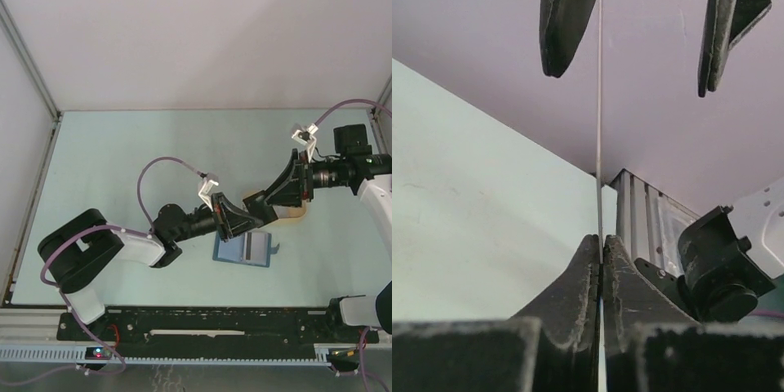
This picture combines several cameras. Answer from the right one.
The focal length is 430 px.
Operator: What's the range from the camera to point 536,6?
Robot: around 58.3 centimetres
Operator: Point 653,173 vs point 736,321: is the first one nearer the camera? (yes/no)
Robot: no
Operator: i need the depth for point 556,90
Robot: around 64.6 centimetres
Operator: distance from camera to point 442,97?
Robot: around 56.4 centimetres
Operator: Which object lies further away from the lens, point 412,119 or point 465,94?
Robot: point 465,94
